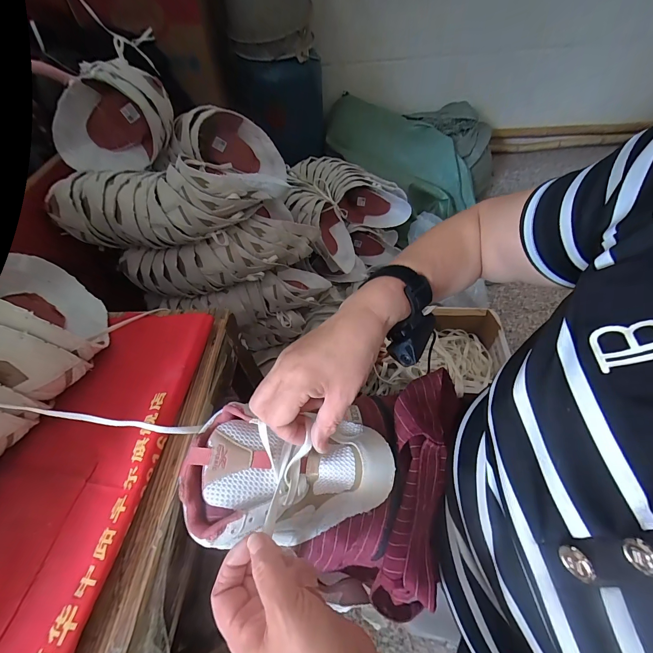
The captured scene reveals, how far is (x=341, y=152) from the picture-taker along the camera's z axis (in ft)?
3.83

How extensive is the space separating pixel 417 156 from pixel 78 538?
127.7 centimetres

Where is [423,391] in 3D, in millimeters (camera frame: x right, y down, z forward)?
(116, 78, 378)

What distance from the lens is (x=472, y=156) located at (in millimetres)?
1173

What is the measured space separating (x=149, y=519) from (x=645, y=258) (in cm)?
43.1

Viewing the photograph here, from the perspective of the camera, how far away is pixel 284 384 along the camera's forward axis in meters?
0.25

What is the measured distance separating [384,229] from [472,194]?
1.471ft

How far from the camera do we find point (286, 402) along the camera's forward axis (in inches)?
10.04

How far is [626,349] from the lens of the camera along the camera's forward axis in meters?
0.17

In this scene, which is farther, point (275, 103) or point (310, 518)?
point (275, 103)

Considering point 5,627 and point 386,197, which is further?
point 386,197

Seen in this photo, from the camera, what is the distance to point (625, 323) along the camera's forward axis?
0.584 ft

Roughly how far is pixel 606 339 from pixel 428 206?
1147 mm

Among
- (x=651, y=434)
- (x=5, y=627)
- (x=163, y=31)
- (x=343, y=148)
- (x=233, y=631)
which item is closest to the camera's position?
(x=651, y=434)

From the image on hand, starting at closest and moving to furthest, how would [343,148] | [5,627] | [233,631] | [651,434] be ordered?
[651,434], [233,631], [5,627], [343,148]

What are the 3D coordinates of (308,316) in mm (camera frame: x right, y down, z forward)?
(-52, -29, 932)

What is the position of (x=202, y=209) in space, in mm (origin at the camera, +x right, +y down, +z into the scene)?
(-226, -213, 575)

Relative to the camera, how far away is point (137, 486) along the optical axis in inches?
11.83

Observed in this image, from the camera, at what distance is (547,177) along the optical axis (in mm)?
1511

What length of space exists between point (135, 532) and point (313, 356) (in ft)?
0.79

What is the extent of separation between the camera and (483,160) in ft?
3.98

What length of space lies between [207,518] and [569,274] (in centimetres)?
39.3

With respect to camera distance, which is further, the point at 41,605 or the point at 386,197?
the point at 386,197
